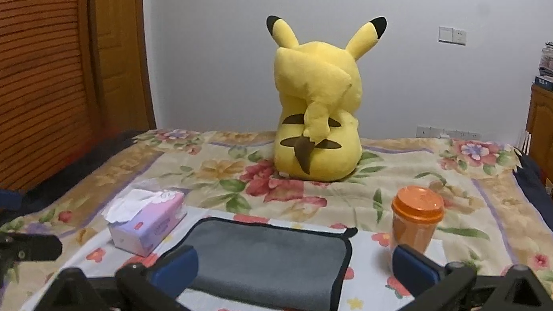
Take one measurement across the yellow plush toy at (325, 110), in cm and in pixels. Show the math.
Physical size ≈ 35.8 cm
Edge pixels: (325, 181), (326, 43)
Size in pixels = √((326 − 325)² + (181 − 43)²) = 138 px
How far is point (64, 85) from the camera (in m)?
0.71
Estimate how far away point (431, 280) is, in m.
0.09
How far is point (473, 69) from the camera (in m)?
1.40
